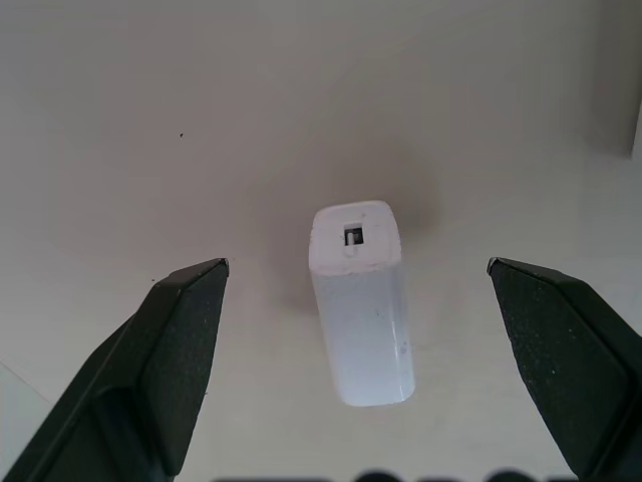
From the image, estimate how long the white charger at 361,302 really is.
Somewhere around 5.5 cm.
